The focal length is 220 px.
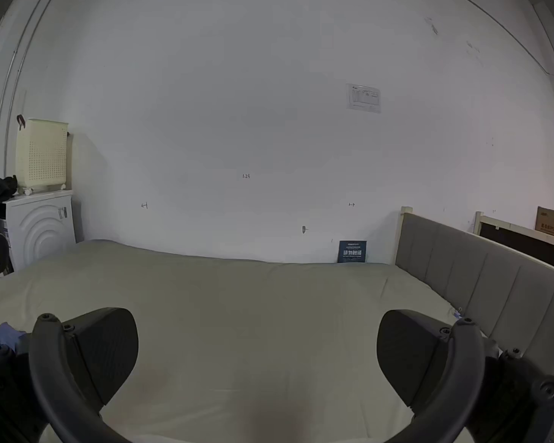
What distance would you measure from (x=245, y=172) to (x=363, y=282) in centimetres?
82.5

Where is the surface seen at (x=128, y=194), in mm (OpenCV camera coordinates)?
(-937, -157, 1140)

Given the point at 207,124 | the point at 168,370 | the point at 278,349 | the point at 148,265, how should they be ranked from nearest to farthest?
the point at 168,370 < the point at 278,349 < the point at 148,265 < the point at 207,124

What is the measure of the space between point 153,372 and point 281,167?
1056mm

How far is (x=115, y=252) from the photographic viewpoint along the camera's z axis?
1.01 metres

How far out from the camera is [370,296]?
817mm

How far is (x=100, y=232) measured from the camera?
1182mm

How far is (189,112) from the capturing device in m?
1.05

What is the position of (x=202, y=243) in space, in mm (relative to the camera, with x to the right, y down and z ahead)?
(-435, 135, 1208)

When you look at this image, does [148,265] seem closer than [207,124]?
Yes

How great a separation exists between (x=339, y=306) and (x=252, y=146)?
0.88 metres

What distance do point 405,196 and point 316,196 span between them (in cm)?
58.8

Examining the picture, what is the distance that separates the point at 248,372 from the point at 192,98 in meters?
1.29

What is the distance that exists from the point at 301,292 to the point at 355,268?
41.6cm

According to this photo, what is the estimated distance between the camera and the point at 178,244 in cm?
120.5

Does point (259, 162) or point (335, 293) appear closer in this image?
point (335, 293)

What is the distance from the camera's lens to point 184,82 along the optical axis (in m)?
1.01

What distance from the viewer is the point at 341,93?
3.478 ft

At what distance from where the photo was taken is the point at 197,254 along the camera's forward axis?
3.999 ft

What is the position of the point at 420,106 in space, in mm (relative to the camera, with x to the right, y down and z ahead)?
(963, -723, 1082)

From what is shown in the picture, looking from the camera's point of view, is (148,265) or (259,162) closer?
(148,265)

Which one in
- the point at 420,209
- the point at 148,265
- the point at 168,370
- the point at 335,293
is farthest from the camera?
the point at 420,209

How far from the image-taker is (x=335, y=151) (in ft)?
3.71
